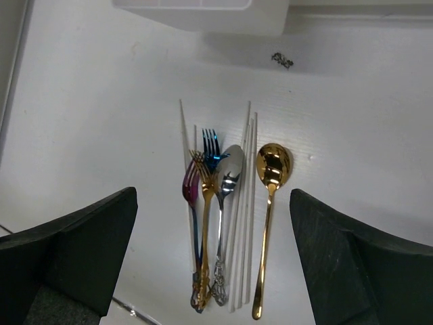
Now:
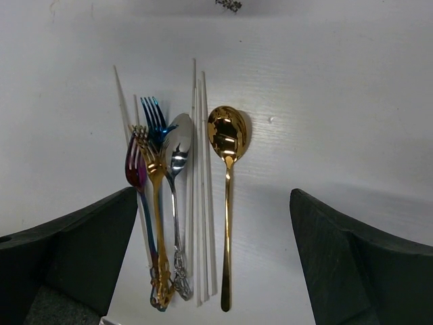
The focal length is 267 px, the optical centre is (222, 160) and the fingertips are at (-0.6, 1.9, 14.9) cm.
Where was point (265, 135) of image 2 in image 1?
[304, 169]
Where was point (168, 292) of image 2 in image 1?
[205, 296]
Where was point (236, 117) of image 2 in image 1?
[284, 154]
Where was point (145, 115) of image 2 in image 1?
[203, 143]
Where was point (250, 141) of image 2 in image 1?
[291, 174]
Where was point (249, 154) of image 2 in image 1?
[289, 184]
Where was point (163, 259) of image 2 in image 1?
[205, 266]
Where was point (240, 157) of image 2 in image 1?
[281, 186]
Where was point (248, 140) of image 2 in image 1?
[290, 173]
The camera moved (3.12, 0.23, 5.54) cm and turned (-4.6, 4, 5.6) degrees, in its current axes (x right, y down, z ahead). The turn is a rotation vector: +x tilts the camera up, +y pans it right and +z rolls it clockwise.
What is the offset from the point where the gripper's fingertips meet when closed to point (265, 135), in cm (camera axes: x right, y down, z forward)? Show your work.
Match in image 1: (304, 169)
Lens distortion: small
Without the rotation = (304, 169) rotated by (4.6, -4, -5.6) degrees = (284, 141)
Disparity in x = 284 - 265 = 19 px
Pixels from centre = 284 - 222 = 62 px
Depth = (focal length * move right - pixels from centre * move ahead) / disparity = (267 * 3.12 - 62 * 5.54) / 19 = (833.04 - 343.48) / 19 = 489.56 / 19 = 25.8 cm
Right of the camera = (x - centre x) * depth / focal length = (265 - 222) * 25.8 / 267 = 4.2 cm
Down from the camera = (y - centre y) * depth / focal length = (135 - 160) * 25.8 / 267 = -2.4 cm
Offset = (right, down, depth) - fingertips = (4.2, -2.4, 25.8) - (-0.6, 1.9, 14.9) = (4.8, -4.3, 10.9) cm
Would the fingertips close on that exact spot? no
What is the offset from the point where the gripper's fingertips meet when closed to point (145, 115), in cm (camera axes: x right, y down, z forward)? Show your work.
Match in image 1: (203, 143)
Lens distortion: small
Without the rotation = (203, 143) rotated by (4.6, -4, -5.6) degrees = (181, 124)
Disparity in x = 181 - 145 = 36 px
Pixels from centre = 181 - 222 = -41 px
Depth = (focal length * move right - pixels from centre * move ahead) / disparity = (267 * 3.12 - (-41) * 5.54) / 36 = (833.04 - (-227.14)) / 36 = 1060.18 / 36 = 29.4 cm
Right of the camera = (x - centre x) * depth / focal length = (145 - 222) * 29.4 / 267 = -8.5 cm
Down from the camera = (y - centre y) * depth / focal length = (115 - 160) * 29.4 / 267 = -5.0 cm
Offset = (right, down, depth) - fingertips = (-8.5, -5.0, 29.4) - (-0.6, 1.9, 14.9) = (-7.9, -6.9, 14.5) cm
Would the fingertips close on that exact spot? no
